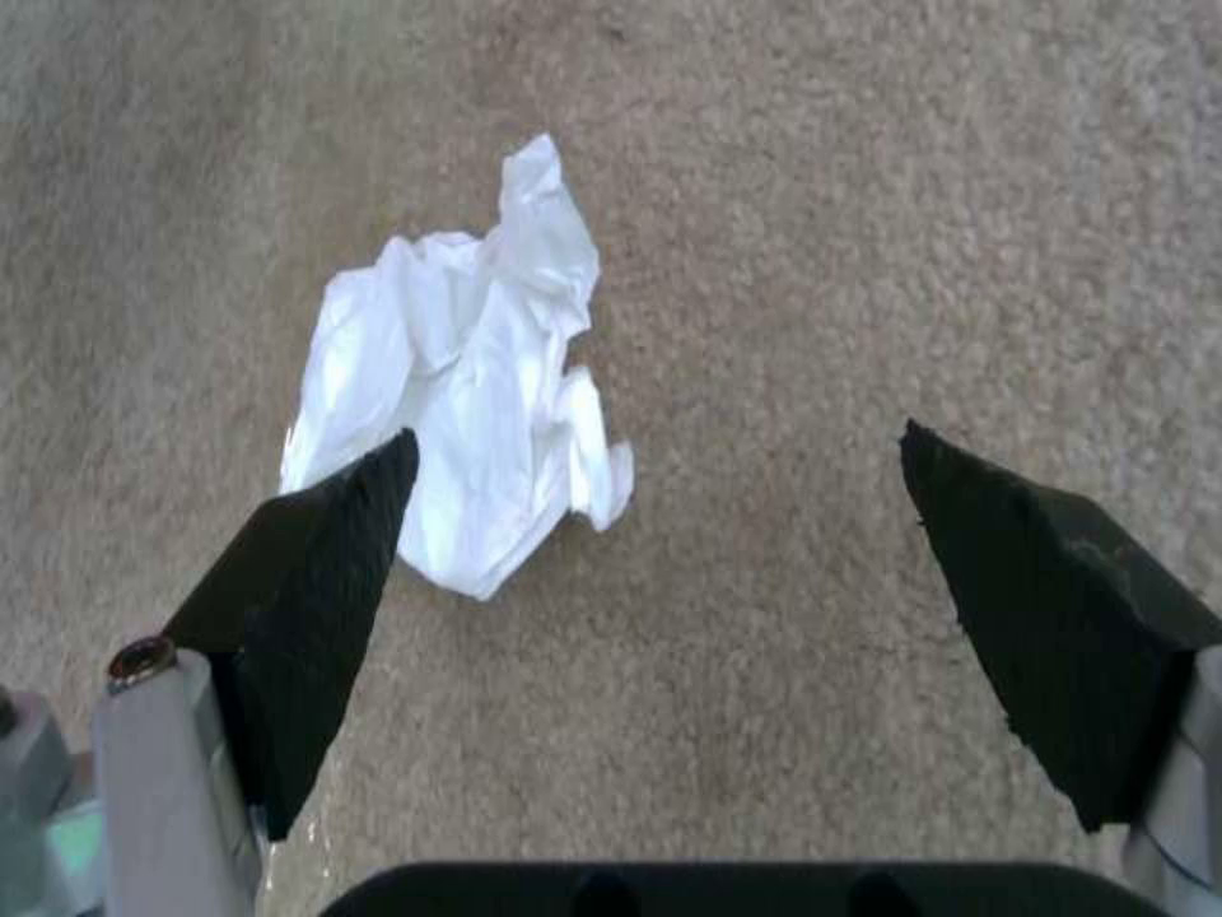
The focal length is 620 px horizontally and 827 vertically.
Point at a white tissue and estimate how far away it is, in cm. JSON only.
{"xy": [439, 341], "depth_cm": 15.6}
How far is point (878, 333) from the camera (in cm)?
13.9
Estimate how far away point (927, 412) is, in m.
0.133
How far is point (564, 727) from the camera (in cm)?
14.6
